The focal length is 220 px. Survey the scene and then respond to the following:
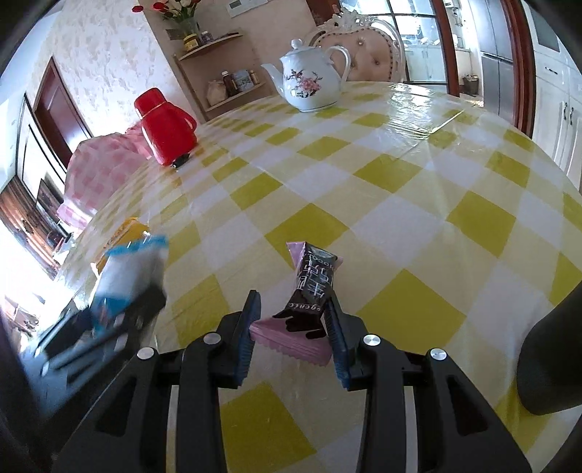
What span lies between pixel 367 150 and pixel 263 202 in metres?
0.141

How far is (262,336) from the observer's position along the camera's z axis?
0.092 m

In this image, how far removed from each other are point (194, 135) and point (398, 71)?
0.966m

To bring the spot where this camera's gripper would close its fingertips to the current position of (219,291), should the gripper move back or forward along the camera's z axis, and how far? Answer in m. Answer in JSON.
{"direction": "forward", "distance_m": 0.048}

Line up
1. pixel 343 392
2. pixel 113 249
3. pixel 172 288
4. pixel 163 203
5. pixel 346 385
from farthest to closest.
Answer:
1. pixel 163 203
2. pixel 172 288
3. pixel 113 249
4. pixel 343 392
5. pixel 346 385

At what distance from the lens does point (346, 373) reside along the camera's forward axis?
0.213ft

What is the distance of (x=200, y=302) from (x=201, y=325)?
0.023 meters

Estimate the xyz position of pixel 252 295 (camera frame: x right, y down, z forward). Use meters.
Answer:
(-0.021, 0.028, 0.113)

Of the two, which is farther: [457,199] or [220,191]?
[220,191]

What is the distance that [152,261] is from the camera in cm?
13.6

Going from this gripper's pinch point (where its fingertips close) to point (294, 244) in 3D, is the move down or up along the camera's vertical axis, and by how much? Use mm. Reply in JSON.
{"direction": "up", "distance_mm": 35}

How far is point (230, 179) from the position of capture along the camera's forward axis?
1.021 ft

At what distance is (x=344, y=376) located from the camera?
66 mm

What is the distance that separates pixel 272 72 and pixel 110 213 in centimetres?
61.4

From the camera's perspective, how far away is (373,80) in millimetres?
860

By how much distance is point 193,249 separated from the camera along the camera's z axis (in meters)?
0.230

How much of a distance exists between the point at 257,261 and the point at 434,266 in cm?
13.7

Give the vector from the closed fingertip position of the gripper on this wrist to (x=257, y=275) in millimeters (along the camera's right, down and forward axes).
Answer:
(-29, -10, 47)

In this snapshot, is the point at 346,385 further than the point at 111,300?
No

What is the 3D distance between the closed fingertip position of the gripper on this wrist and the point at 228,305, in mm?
63

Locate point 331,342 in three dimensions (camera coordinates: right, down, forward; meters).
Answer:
(0.017, 0.042, 0.087)

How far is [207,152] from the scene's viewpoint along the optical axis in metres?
0.465

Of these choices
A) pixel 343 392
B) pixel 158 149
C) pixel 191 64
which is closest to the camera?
pixel 343 392

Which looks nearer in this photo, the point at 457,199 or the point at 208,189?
the point at 457,199

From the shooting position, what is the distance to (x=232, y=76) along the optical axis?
96.0 centimetres

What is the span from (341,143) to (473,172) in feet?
0.572

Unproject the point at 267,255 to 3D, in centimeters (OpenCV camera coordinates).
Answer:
(-2.0, 1.1, 18.7)
